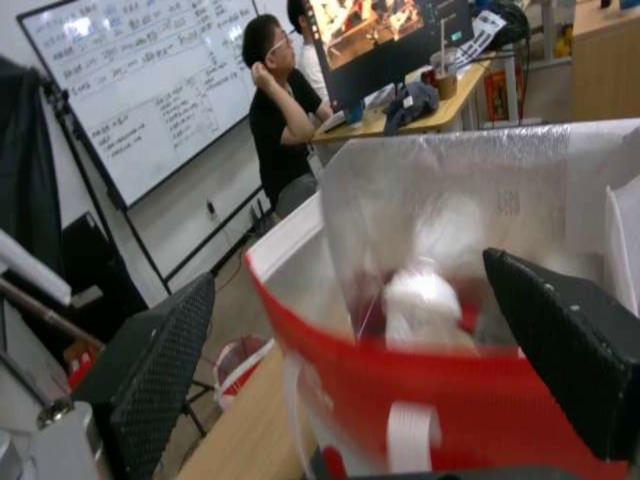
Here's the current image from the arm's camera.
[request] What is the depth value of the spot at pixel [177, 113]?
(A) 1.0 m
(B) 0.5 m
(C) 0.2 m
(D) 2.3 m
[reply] (D) 2.3 m
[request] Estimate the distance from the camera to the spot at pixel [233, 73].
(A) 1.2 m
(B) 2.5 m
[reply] (B) 2.5 m
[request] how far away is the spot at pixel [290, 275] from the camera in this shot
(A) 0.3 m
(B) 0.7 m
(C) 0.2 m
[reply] (A) 0.3 m
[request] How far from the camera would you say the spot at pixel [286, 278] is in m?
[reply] 0.3 m.
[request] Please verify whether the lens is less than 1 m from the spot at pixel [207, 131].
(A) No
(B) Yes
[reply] (A) No
